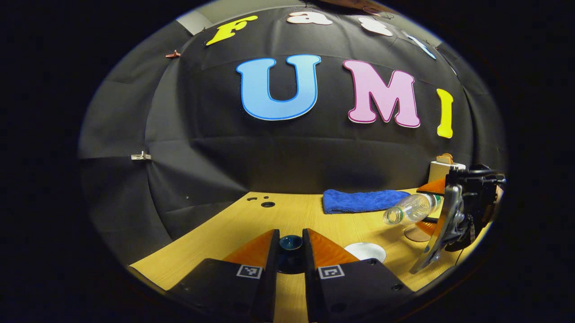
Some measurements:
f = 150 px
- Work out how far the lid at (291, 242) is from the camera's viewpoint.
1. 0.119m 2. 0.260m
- 1
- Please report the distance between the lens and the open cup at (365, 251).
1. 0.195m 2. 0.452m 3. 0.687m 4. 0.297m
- 1
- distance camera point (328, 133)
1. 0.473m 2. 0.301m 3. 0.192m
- 1
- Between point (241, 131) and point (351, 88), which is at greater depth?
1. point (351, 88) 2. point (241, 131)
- 2
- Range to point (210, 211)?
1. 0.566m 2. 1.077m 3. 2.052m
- 1
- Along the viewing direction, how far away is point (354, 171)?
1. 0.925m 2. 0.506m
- 2
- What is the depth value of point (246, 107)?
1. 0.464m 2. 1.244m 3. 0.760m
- 1
